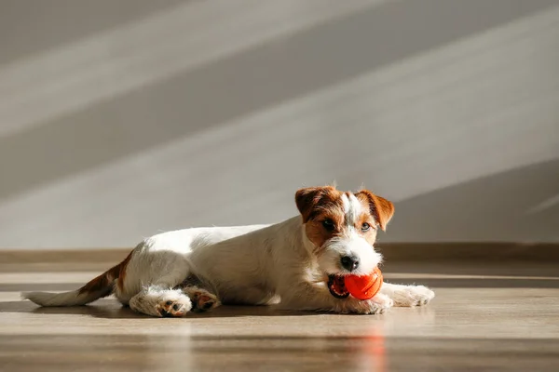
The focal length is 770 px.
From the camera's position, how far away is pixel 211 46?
5129mm

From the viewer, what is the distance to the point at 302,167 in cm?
505

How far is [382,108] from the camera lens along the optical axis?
5.04m

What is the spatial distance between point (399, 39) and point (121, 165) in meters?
2.02

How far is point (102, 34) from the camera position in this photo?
203 inches

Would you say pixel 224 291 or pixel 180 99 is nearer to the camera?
pixel 224 291

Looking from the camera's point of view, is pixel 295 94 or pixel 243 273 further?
pixel 295 94

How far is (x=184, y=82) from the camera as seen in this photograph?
5141 mm

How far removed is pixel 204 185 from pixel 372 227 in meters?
2.59

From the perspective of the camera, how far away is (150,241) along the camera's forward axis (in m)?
2.93

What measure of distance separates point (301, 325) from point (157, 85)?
10.2 ft

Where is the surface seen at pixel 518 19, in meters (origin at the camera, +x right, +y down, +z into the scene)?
(1.54, -1.08, 4.95)

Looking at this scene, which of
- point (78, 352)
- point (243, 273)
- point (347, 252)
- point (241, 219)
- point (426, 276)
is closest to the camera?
point (78, 352)

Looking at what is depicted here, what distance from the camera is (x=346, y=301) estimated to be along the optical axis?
2.66m

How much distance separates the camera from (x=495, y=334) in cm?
216

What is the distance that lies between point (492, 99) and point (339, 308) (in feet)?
9.05

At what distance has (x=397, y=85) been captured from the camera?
5.02 metres

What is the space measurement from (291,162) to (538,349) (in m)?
3.22

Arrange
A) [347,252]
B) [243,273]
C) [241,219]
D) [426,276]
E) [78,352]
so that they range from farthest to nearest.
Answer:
1. [241,219]
2. [426,276]
3. [243,273]
4. [347,252]
5. [78,352]

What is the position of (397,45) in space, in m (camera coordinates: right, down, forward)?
(0.77, -0.92, 5.02)

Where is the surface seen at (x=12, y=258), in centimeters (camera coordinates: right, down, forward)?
(-179, 49, 516)

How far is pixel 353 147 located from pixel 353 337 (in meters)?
2.98

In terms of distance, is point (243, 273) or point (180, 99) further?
point (180, 99)
